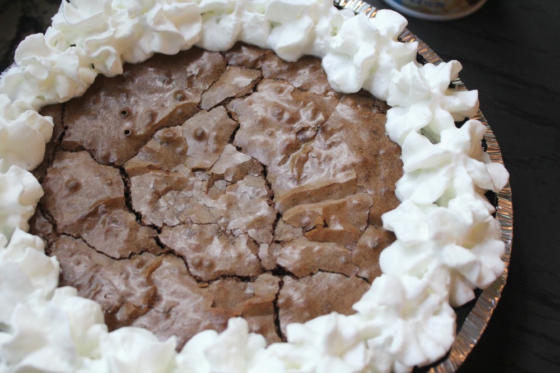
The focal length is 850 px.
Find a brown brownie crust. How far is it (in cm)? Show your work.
Location: (218, 192)
Endpoints: (42, 201), (392, 187)
Apparent size = sqrt((392 - 42)^2 + (201 - 187)^2) = 350 px
Physical size: about 15.5 cm
Depth = focal length * physical size / apparent size = 850 * 15.5 / 350 = 37.6 cm
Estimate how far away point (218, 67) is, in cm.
41.5
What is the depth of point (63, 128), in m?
0.397
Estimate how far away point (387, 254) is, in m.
0.352
